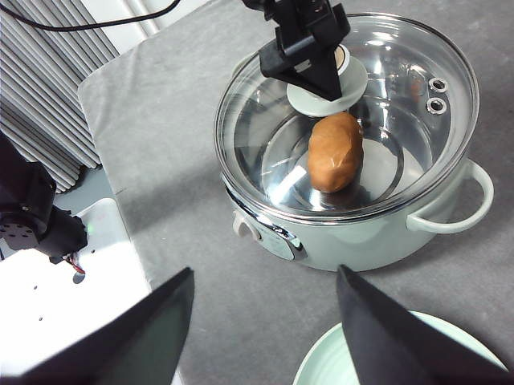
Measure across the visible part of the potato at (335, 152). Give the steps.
Physical span: about 5.6 cm
Opposite edges: (308, 152), (362, 152)
Apparent span = 362 - 308 = 54 px
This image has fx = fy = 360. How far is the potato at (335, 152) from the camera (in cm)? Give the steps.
Depth = focal length * physical span / apparent span = 360 * 5.6 / 54 = 37.3 cm
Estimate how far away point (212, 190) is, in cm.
50.9
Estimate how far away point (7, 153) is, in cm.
41.1
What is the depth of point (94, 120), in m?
0.66
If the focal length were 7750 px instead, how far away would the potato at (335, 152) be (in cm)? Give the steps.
Depth = focal length * physical span / apparent span = 7750 * 5.6 / 54 = 803.7 cm
